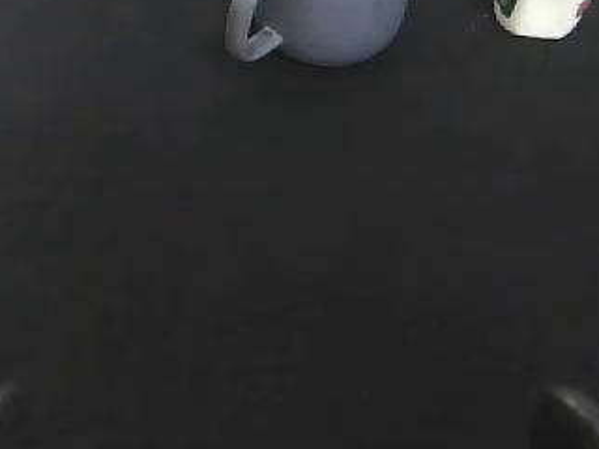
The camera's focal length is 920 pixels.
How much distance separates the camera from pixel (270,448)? 363 mm, roughly.
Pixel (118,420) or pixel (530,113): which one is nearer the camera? Pixel (118,420), by the look of it.
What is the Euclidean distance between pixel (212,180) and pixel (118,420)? Estimated: 136 mm.
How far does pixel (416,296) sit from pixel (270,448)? 100 mm
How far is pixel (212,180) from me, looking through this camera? Somewhere near 454 mm.
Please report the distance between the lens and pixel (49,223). The camera is 428 mm from pixel (49,223).
